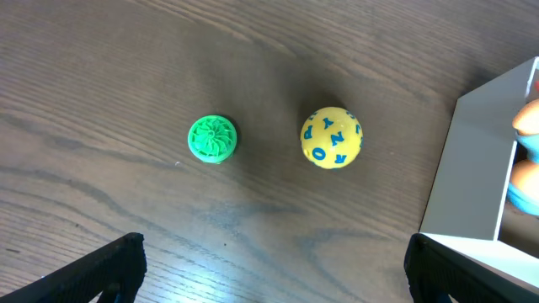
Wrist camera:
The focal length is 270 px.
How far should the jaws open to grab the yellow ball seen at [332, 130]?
6.1 centimetres
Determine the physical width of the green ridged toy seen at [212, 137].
5.2 centimetres
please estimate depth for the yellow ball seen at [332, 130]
26.3 centimetres
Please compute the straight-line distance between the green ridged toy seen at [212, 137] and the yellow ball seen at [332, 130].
12.3 centimetres
